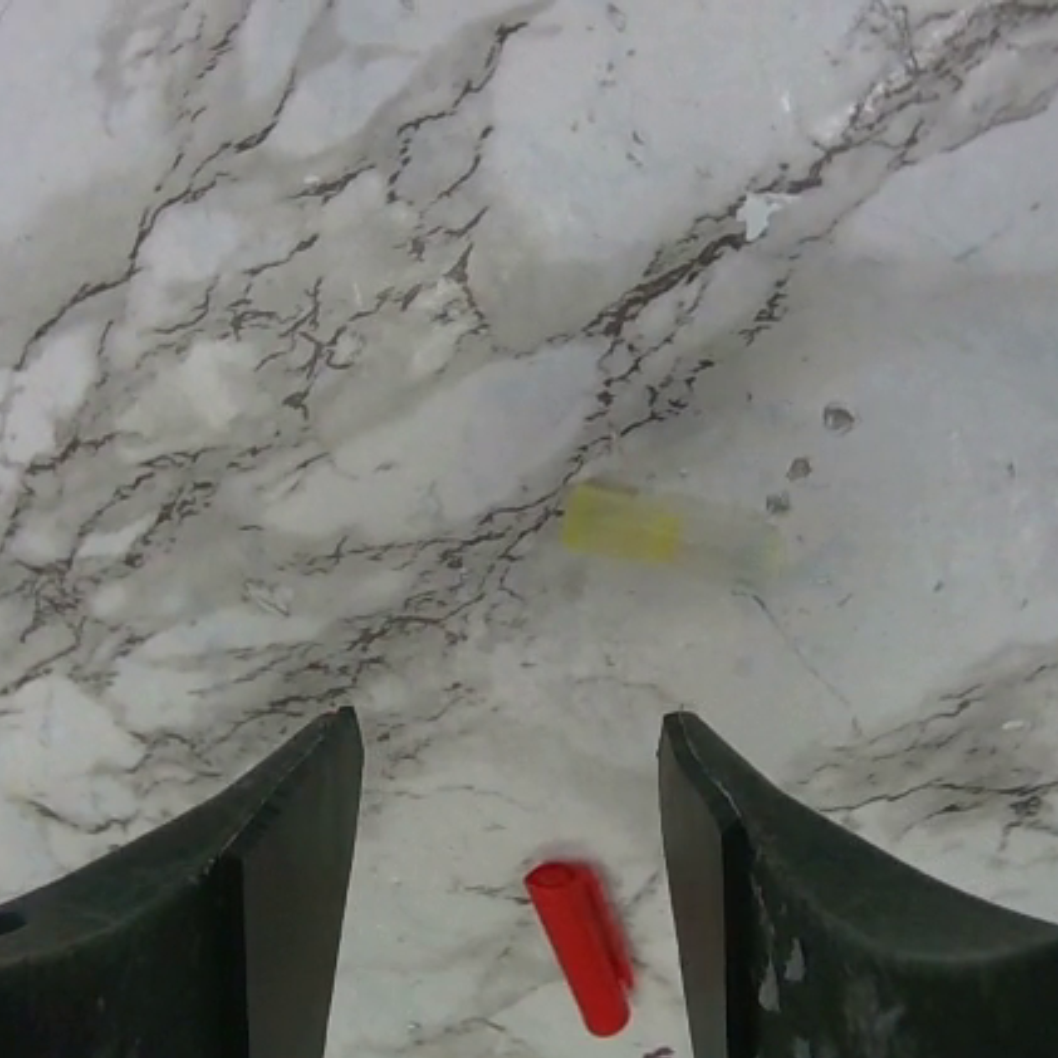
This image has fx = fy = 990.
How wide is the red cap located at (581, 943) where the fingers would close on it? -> 0.016 metres
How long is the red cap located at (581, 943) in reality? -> 0.042 metres
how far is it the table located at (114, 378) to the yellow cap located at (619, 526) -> 0.107 metres
